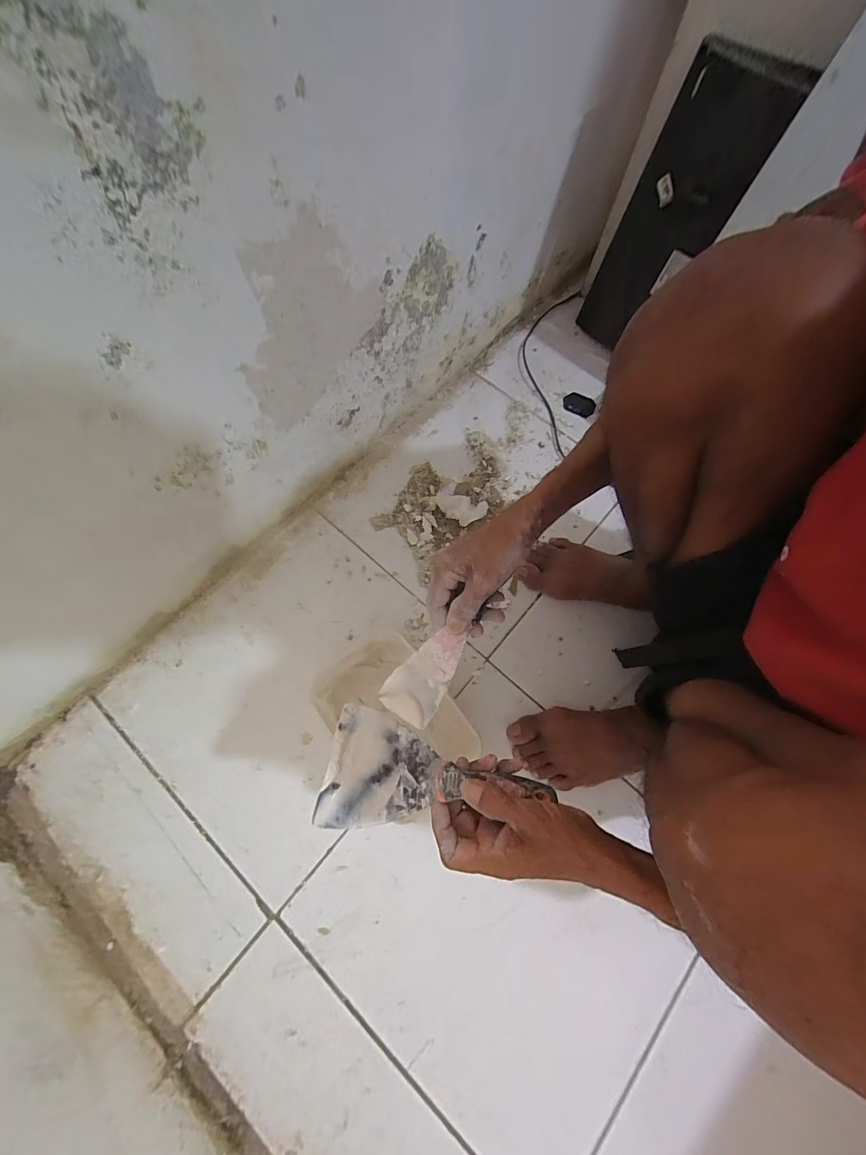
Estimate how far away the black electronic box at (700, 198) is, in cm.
55.2
